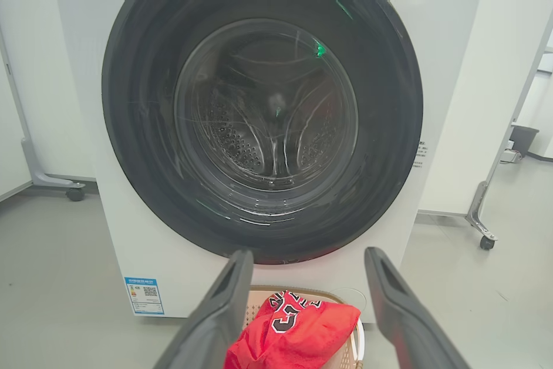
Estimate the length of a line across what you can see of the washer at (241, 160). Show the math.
Physical span ≈ 58.3 cm
Edges: (95, 160), (429, 160)
Span in the image = 429 - 95 = 334 px
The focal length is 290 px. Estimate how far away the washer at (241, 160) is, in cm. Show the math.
Distance from the camera = focal length * physical span / span in the image = 290 * 58.3 / 334 = 50.6 cm
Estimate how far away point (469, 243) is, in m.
1.114
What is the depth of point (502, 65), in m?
0.977
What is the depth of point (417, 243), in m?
1.056
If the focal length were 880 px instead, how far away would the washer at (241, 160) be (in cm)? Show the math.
Distance from the camera = focal length * physical span / span in the image = 880 * 58.3 / 334 = 153.6 cm
